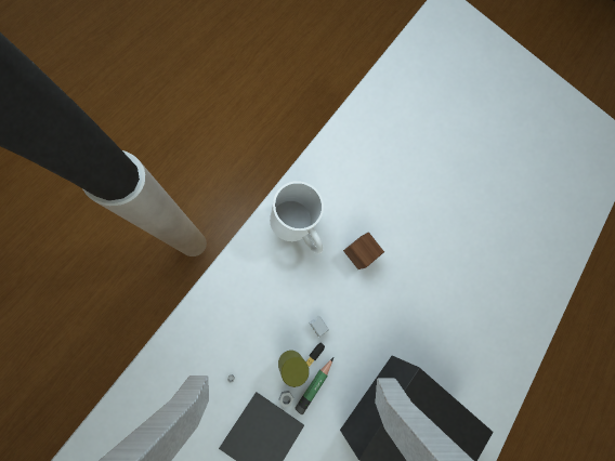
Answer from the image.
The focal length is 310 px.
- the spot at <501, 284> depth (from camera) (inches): 22.1
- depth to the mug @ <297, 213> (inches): 20.5
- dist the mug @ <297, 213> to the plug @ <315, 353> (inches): 8.9
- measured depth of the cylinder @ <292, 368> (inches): 16.4
